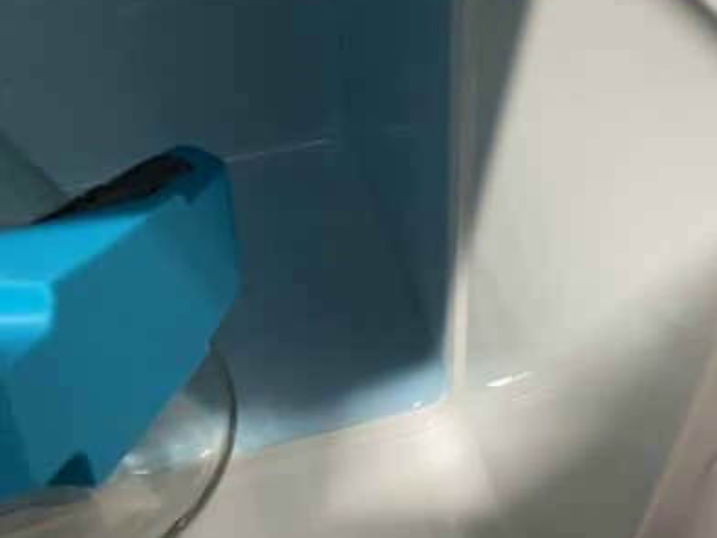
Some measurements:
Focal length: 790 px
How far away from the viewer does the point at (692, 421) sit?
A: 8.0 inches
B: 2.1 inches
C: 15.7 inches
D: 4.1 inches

D

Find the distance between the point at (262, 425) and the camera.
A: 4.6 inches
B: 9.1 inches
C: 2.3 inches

B

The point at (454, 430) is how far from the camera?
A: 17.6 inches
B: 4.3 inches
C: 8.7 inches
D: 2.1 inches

C

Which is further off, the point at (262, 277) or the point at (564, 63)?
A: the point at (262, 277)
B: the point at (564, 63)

A

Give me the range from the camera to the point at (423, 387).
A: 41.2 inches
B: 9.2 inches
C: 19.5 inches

B

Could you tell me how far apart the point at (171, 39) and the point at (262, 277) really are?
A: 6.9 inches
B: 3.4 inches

B

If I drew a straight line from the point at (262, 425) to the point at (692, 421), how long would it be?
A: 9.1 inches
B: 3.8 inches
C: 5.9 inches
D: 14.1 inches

C

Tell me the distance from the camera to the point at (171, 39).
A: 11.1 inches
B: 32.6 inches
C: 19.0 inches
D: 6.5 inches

A

